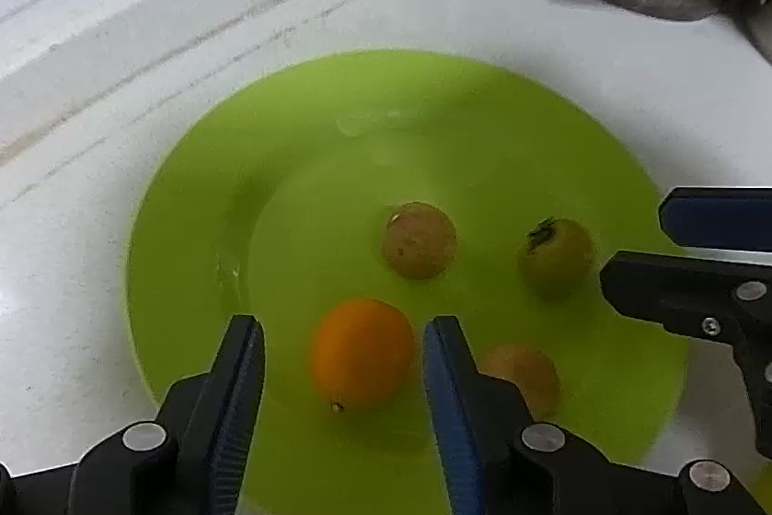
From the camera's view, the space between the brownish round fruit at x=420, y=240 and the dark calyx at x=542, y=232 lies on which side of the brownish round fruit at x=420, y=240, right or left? right
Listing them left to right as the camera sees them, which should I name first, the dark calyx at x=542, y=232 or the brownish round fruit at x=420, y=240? the brownish round fruit
